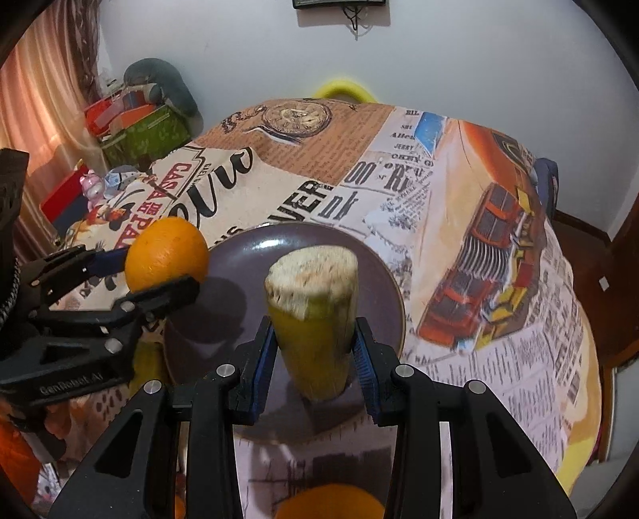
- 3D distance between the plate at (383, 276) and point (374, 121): 0.342 metres
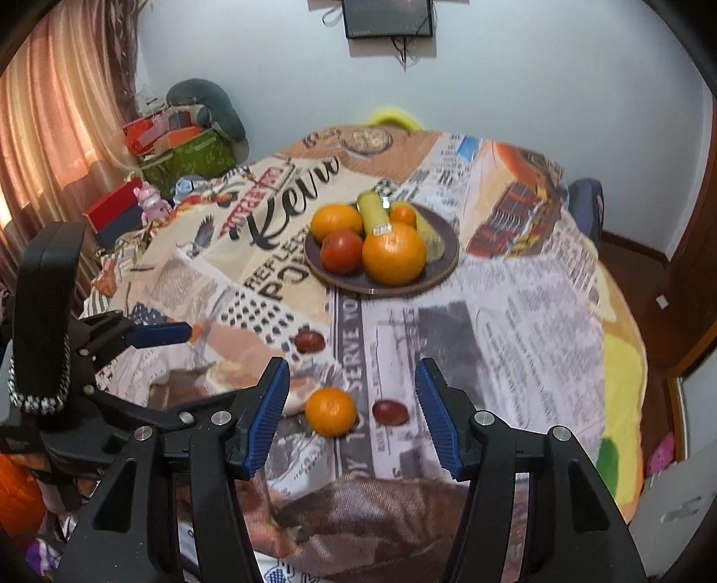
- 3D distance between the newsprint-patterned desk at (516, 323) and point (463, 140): 0.511 metres
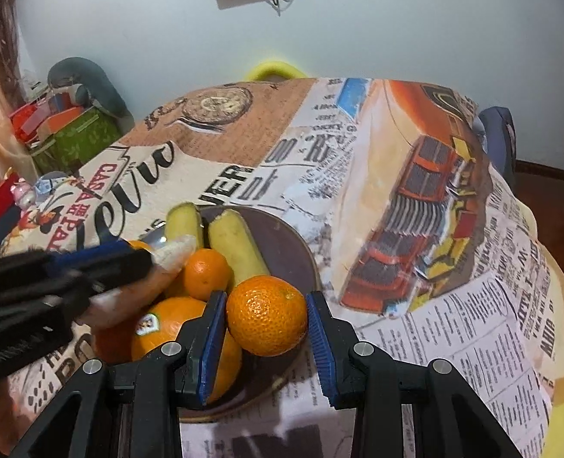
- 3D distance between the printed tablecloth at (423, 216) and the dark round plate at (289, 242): 0.129 metres
